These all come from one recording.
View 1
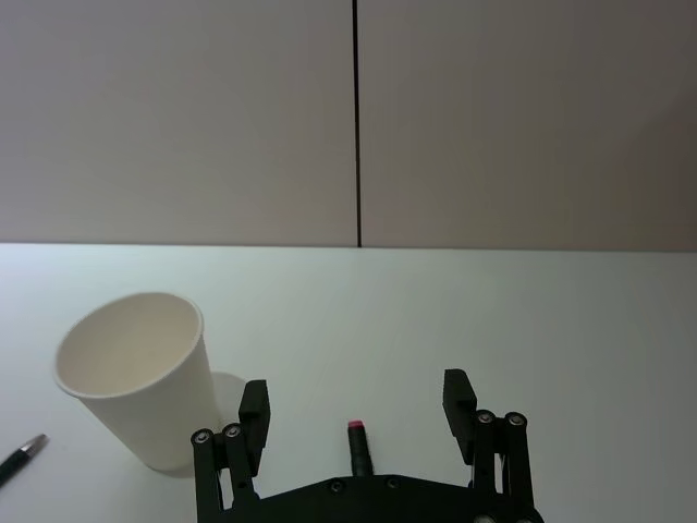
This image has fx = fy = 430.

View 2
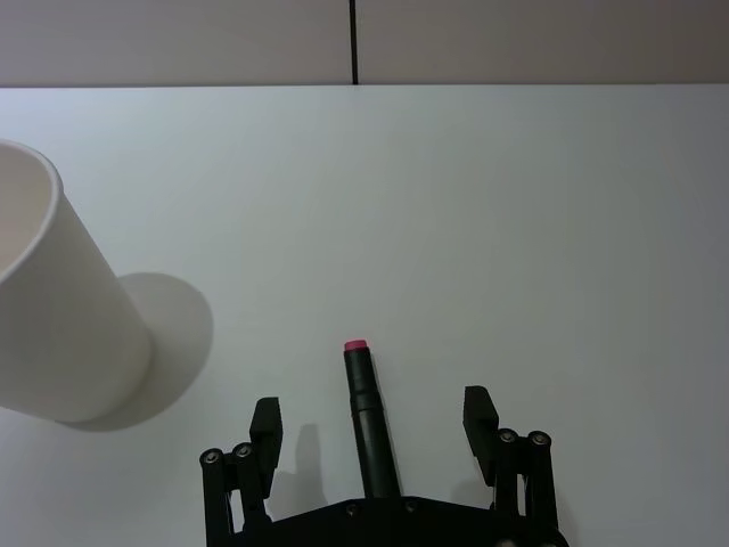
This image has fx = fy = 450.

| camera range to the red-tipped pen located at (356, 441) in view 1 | 31.8 cm |
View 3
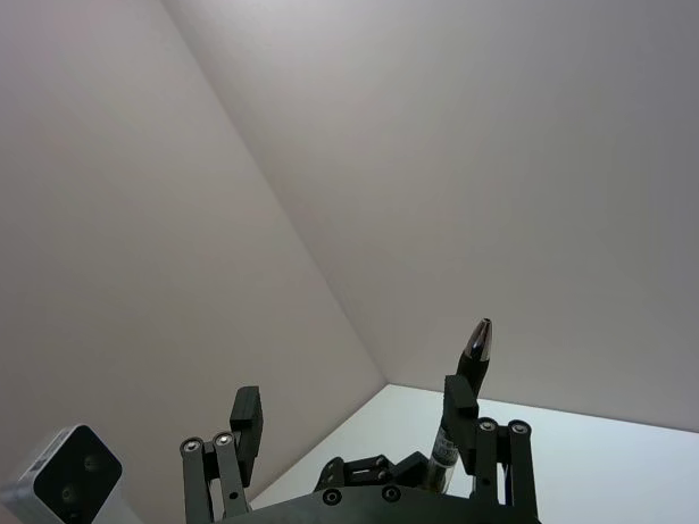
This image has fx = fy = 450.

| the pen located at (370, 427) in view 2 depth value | 21.1 cm |
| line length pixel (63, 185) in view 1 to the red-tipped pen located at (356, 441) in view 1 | 43.2 cm |
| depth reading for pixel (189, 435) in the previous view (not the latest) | 22.8 cm |
